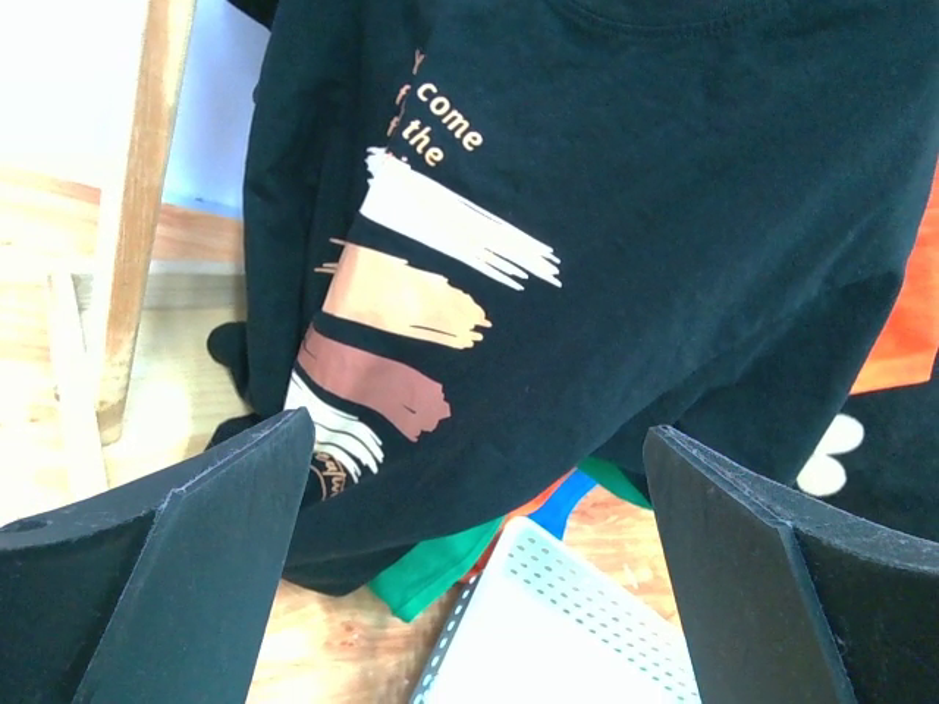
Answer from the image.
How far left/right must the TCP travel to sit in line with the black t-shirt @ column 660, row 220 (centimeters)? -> 7.7 centimeters right, more or less.
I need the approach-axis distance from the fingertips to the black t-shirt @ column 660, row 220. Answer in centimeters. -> 12.3 centimeters forward.
